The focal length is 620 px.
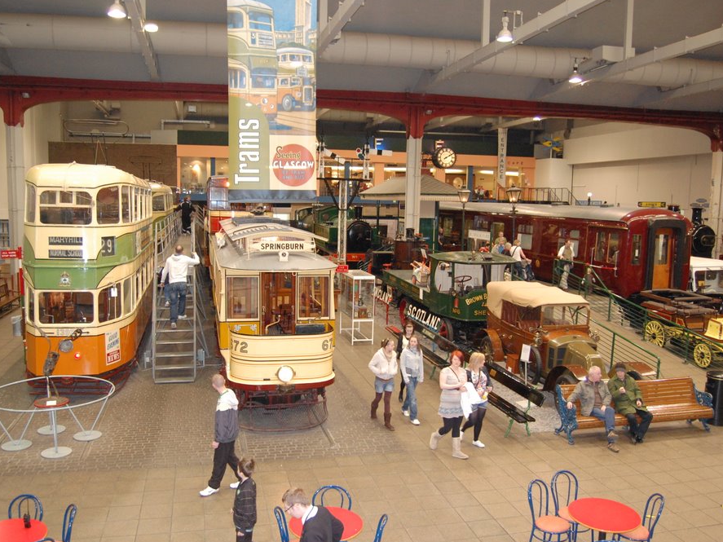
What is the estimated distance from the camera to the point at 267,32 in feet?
40.1

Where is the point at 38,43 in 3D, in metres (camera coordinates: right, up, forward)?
(-9.78, 6.89, 18.51)

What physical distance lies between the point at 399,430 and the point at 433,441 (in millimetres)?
1068

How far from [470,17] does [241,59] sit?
10.9m

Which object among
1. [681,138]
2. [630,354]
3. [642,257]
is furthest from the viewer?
[681,138]

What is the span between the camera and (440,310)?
52.3ft

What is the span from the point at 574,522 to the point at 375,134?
119 ft

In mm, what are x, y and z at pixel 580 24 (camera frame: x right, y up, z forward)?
(7370, 8308, 20974)

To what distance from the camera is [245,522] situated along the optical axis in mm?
6248

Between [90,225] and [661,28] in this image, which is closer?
[90,225]

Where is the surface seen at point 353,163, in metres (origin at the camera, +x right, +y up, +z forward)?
(-0.54, 7.07, 40.62)

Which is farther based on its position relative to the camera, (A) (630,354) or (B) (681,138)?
(B) (681,138)

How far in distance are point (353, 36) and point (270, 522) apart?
16.0 m

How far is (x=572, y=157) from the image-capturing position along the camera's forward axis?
4077 cm

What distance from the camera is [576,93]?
2634cm

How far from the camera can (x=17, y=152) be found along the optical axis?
22.0 meters

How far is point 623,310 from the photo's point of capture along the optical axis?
18.6 m

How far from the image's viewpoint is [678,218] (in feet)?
63.9

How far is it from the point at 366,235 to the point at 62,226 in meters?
17.6

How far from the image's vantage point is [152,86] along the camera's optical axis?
23290 mm

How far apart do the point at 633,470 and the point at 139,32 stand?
1505cm

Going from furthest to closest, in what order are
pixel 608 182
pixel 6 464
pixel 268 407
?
pixel 608 182 → pixel 268 407 → pixel 6 464

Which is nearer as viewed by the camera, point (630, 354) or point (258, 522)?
point (258, 522)
